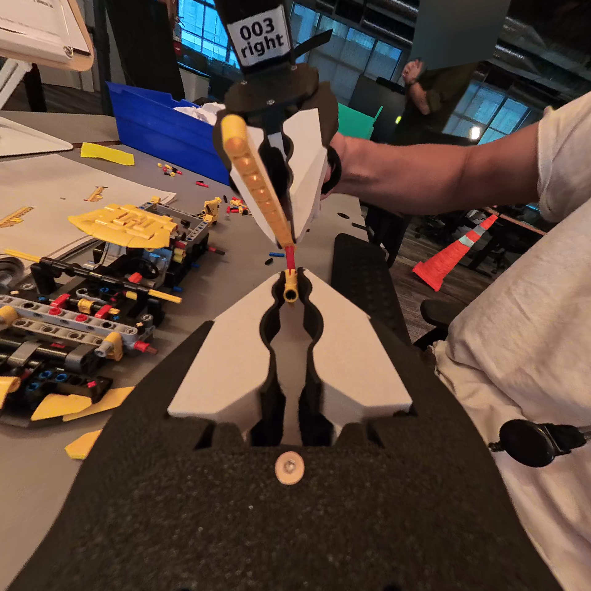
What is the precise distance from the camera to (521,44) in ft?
12.594

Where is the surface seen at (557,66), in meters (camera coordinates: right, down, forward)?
(4.266, -3.726, 4.031)

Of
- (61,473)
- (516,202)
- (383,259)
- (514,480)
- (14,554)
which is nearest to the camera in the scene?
(14,554)

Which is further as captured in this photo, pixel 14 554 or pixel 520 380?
pixel 520 380

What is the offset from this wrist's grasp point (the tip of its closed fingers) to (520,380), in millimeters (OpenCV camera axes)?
(213, 95, 83)

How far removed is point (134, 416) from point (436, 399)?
0.079 metres

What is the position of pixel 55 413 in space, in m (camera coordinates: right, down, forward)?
(-0.130, 0.064, 0.135)

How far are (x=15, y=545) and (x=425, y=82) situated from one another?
235.1 centimetres

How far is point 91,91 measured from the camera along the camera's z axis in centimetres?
353.0

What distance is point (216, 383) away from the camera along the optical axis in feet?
0.233

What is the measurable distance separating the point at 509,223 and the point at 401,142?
2013 mm

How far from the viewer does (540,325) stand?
0.781 feet

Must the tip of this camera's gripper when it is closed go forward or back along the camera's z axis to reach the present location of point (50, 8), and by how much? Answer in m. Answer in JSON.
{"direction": "forward", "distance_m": 0.191}

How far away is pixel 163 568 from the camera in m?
0.038

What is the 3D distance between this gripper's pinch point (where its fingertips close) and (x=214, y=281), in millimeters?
162

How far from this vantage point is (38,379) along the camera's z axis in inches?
5.35

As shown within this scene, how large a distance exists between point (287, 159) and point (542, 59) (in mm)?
6741

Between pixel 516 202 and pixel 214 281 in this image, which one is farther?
pixel 516 202

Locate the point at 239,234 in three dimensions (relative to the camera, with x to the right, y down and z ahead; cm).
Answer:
(-8.9, -9.7, 39.3)

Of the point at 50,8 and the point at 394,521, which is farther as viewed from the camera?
the point at 50,8

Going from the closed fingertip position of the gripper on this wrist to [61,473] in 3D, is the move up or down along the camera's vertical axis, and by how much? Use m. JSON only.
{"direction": "down", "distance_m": 0.107}

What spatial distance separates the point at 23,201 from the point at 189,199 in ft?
0.665

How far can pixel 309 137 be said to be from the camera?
15.9 cm

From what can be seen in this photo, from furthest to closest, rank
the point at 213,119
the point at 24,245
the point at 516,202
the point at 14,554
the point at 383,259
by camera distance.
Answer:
the point at 213,119
the point at 383,259
the point at 516,202
the point at 24,245
the point at 14,554

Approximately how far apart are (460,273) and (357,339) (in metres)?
3.494

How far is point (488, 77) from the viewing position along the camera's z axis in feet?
16.072

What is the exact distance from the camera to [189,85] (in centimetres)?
413.9
